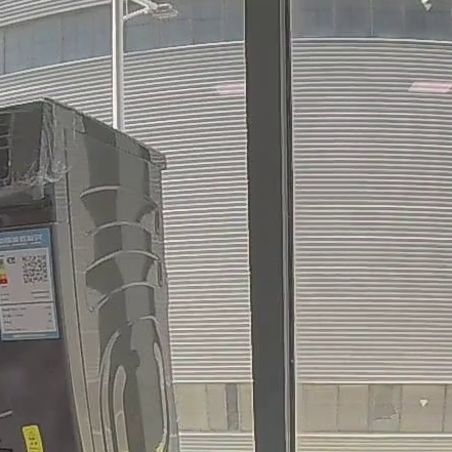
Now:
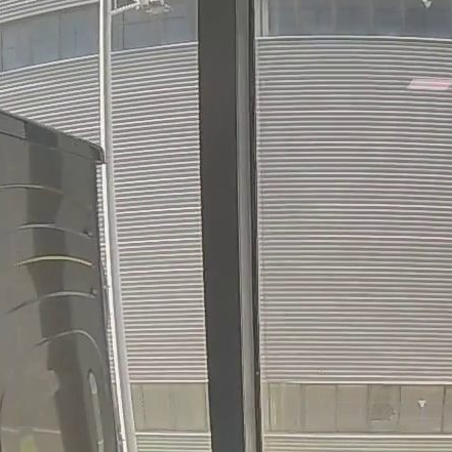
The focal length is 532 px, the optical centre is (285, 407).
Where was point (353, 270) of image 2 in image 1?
[380, 267]
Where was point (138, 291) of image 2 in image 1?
[184, 285]
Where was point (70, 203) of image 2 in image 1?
[145, 204]
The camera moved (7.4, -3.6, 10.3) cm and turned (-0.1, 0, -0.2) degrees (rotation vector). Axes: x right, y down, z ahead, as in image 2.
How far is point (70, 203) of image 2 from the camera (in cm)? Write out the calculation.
Match in image 1: (145, 204)
Lens distortion: too large to triangulate
Depth ≈ 64.0 cm
